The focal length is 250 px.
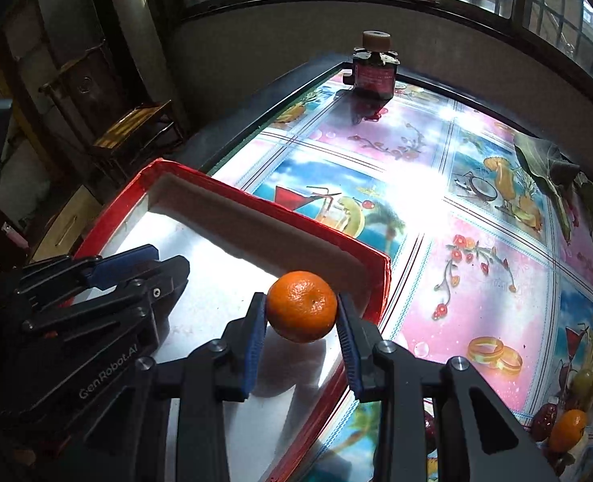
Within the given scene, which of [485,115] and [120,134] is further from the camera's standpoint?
[120,134]

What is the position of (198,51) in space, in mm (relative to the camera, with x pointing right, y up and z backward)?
(-597, 1138, -1081)

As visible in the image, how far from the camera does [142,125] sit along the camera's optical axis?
0.896 m

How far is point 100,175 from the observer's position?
1.294 m

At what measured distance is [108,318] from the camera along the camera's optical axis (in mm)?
73

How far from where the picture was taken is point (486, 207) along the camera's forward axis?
172 mm

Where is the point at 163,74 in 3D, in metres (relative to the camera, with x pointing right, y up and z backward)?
(-0.888, 1.099, -1.196)

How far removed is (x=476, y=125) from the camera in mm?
232

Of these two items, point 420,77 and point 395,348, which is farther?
point 420,77

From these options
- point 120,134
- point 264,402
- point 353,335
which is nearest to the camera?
point 353,335

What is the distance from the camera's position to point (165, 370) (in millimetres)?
67

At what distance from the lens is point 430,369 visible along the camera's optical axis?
0.223ft

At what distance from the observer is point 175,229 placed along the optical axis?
0.585 feet

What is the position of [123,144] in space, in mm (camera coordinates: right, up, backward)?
(-778, 431, -850)

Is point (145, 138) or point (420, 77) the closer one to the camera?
point (420, 77)

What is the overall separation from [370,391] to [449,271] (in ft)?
0.402

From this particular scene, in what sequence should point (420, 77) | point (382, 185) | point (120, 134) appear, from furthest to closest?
point (120, 134), point (420, 77), point (382, 185)

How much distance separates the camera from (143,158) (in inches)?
40.36

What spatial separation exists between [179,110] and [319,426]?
191.6 cm

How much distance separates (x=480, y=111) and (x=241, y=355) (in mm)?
412

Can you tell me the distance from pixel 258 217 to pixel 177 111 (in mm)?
1790

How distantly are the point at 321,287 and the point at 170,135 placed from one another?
57.06 inches

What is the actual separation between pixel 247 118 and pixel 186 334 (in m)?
0.234
